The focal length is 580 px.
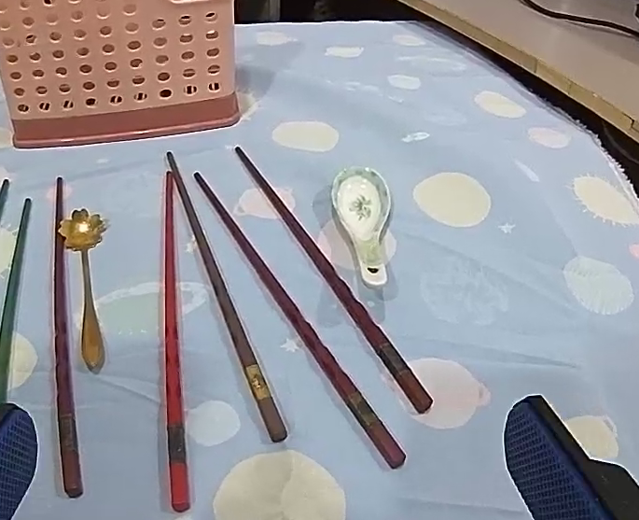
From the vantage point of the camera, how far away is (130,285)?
309 mm

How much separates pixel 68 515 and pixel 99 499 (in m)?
0.01

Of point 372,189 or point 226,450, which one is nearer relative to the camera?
point 226,450

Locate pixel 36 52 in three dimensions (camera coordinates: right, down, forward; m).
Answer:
(-0.204, -0.151, 0.367)

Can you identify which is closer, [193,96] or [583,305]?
[583,305]

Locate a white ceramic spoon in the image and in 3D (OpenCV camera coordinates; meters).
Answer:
[364,218], at (0.028, -0.025, 0.359)

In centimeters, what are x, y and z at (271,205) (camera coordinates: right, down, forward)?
(-3.0, -3.4, 36.7)

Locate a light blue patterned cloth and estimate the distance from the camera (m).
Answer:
(550, 321), 0.306 m

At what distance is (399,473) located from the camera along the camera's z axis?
9.36 inches

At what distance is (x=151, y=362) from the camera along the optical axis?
27.3cm

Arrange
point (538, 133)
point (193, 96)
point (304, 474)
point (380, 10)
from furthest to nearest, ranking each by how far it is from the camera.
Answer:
point (380, 10) → point (538, 133) → point (193, 96) → point (304, 474)

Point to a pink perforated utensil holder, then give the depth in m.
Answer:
(114,46), 0.373 m

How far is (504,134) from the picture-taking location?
0.45 meters

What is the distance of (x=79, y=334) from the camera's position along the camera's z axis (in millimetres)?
281

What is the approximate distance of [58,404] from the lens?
0.25 meters

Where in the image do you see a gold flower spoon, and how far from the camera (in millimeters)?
(84, 284), 307 millimeters

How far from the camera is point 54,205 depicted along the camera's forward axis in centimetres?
35.7

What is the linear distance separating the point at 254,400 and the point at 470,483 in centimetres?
10.6

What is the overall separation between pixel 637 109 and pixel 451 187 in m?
0.22

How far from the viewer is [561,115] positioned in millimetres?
504

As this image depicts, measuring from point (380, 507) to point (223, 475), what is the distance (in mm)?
67
